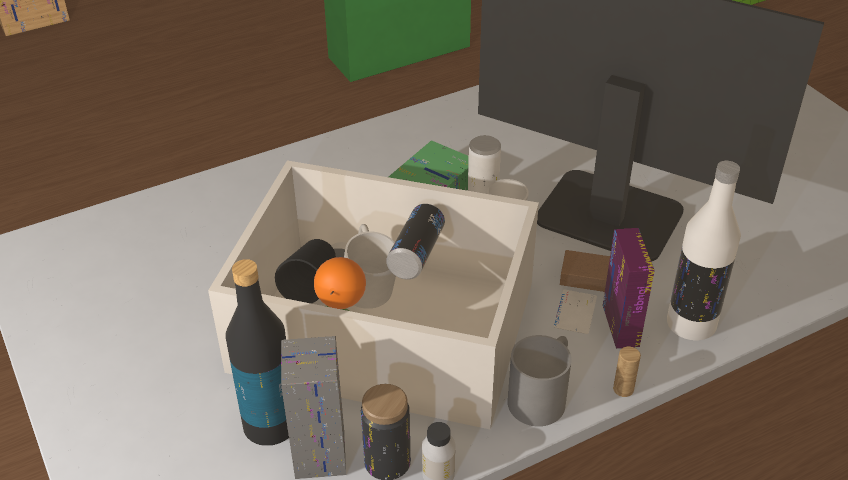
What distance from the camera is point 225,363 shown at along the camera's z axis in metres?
1.526

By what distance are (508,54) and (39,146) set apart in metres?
2.189

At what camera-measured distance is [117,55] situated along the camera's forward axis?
149.64 inches

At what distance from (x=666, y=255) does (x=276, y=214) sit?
640 millimetres

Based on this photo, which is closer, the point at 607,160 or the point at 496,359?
the point at 496,359

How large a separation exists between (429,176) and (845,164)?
0.766m

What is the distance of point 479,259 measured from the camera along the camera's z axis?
5.428ft

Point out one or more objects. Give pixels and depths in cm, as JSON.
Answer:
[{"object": "jar", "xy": [386, 431], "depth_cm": 132.3}]

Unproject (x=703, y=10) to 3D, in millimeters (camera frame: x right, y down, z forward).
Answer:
(395, -324, 1482)

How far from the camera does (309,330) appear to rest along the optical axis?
1426 millimetres

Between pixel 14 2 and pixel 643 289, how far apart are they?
3.109m

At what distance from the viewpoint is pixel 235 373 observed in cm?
136.1

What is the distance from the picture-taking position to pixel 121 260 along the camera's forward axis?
1.724 meters

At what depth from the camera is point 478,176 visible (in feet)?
5.741

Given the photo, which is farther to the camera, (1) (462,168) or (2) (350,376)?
(1) (462,168)

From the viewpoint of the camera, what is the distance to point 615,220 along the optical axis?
175.9 cm

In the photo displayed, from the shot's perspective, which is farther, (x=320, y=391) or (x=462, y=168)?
(x=462, y=168)

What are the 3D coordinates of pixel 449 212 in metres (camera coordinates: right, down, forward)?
(0.039, -0.042, 1.607)
